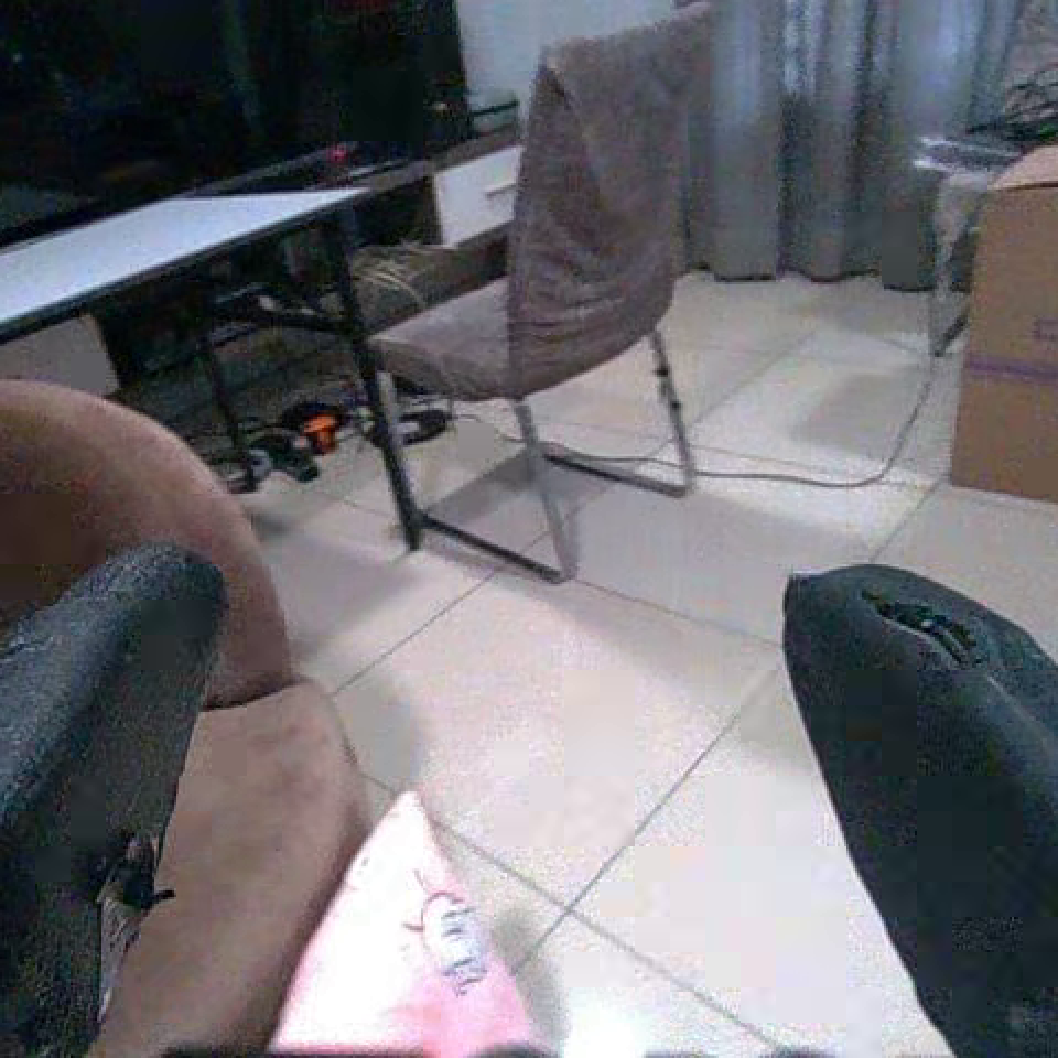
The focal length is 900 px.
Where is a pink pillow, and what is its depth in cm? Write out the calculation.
Pixel: (402, 970)
Edge pixels: (282, 1015), (477, 913)
Span in pixels = √((477 − 282)² + (1015 − 913)²) = 220 px
Physical span ≈ 17.2 cm
Depth = focal length × physical span ÷ span in pixels = 900 × 17.2 ÷ 220 = 70.4 cm
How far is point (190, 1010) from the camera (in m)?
0.62
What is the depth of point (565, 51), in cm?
112.3
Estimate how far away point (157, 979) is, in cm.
63.6
